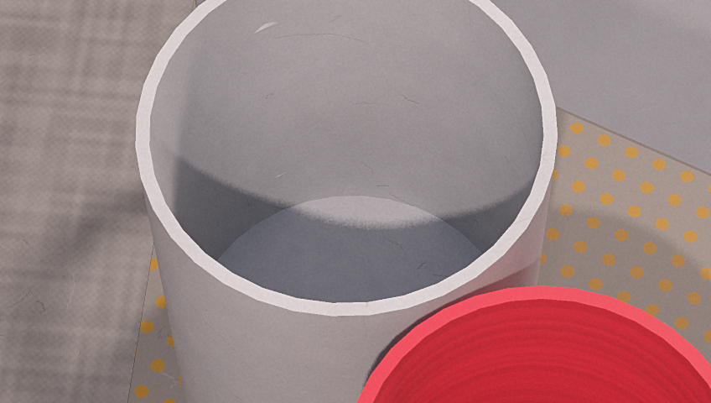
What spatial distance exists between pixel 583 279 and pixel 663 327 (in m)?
0.13

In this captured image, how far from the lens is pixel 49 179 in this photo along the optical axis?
1.912 feet

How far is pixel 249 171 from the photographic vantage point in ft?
1.79

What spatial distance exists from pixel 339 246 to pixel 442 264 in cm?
2.8

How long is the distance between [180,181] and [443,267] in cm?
8.8

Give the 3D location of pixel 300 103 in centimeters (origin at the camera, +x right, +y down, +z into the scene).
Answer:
(-1.4, -2.4, 53.1)

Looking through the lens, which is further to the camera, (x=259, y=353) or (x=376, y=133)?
(x=376, y=133)

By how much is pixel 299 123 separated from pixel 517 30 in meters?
0.09

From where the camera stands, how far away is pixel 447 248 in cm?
56.7

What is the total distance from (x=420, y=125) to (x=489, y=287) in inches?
3.60

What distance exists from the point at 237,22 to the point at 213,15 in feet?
0.04

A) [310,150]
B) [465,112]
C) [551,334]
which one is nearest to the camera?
[551,334]

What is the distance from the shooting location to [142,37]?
1.985 ft

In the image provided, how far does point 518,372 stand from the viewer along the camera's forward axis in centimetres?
46.3

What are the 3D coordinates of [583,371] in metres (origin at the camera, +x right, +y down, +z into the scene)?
(0.049, 0.037, 0.460)

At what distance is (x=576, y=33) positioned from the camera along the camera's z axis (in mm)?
1453

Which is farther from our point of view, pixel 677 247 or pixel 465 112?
pixel 677 247

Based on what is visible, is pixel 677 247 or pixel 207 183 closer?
pixel 207 183

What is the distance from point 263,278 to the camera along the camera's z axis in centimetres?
56.4

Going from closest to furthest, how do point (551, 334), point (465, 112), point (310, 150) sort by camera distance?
point (551, 334) < point (465, 112) < point (310, 150)

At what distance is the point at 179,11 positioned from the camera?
1.999 ft

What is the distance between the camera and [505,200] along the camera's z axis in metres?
0.53

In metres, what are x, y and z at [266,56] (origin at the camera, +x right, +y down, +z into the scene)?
(-0.021, -0.034, 0.506)
